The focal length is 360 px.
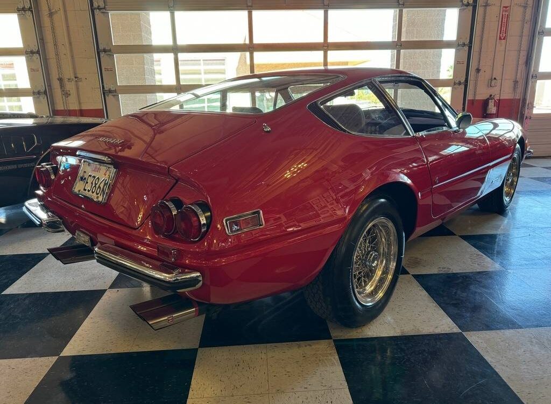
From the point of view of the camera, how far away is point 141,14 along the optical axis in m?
5.65

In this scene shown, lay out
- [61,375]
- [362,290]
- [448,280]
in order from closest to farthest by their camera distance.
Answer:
[61,375] → [362,290] → [448,280]

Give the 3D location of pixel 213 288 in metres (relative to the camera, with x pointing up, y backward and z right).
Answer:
(-0.30, -1.25, -0.21)

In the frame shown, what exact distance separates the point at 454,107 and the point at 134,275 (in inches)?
246

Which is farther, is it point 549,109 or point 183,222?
point 549,109

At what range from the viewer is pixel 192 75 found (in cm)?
589

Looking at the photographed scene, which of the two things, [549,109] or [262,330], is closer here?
[262,330]

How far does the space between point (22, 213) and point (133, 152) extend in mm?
3159

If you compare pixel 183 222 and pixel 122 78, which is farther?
pixel 122 78

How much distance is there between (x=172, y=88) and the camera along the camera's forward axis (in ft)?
19.3

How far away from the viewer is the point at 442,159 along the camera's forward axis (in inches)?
83.0

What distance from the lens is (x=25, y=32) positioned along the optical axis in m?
5.48

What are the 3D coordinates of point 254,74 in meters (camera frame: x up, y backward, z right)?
(0.83, -2.35, -0.14)

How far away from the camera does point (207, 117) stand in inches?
66.4

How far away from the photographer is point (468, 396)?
4.40 ft

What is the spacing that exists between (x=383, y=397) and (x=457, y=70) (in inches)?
242

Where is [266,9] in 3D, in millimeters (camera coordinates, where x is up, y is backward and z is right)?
(3041, -5688, -149)

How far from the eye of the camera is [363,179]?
1564mm

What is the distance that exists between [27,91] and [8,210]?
9.11ft

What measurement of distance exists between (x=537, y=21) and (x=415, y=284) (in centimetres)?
611

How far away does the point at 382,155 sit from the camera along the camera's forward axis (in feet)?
5.61

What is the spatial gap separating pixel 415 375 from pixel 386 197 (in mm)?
796

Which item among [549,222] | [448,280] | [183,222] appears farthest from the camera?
[549,222]
